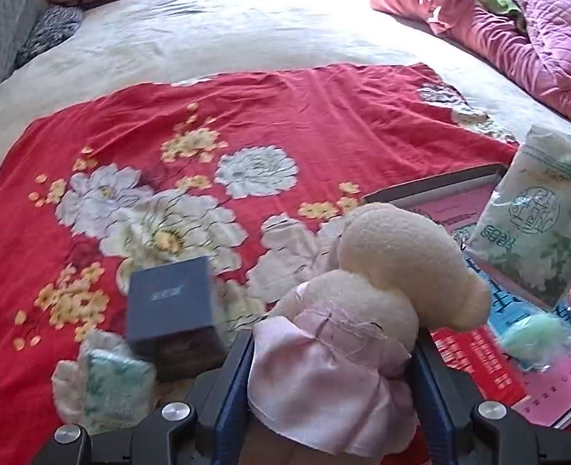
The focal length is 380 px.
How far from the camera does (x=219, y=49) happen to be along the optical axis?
82.0 cm

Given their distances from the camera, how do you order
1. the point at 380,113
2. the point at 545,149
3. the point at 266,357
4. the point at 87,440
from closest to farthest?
the point at 87,440, the point at 266,357, the point at 545,149, the point at 380,113

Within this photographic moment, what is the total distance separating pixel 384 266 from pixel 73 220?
0.450 m

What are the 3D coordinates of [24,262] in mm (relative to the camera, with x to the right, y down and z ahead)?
(-321, 34, 382)

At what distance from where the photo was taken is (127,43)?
90.4 cm

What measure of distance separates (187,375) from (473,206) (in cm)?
37.6

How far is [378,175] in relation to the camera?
480 millimetres

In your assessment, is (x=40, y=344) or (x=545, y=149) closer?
(x=545, y=149)

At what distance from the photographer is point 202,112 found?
1.904ft

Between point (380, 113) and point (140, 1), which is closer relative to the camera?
point (380, 113)

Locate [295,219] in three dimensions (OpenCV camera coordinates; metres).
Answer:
(0.010, -0.014, 0.420)

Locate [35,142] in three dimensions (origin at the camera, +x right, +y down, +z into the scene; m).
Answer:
(-0.429, -0.150, 0.528)

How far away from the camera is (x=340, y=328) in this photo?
0.098 m

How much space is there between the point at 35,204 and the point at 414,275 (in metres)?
0.526

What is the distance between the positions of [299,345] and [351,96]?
0.592 meters

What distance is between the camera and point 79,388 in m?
0.265

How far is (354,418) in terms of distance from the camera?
8.7 centimetres

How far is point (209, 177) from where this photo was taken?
1.592 ft

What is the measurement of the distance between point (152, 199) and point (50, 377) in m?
0.250

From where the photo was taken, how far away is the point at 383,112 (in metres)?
0.569

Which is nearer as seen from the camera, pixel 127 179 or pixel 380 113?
pixel 127 179

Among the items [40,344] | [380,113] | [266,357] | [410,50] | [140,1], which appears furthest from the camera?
[140,1]

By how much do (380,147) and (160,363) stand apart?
40.1cm
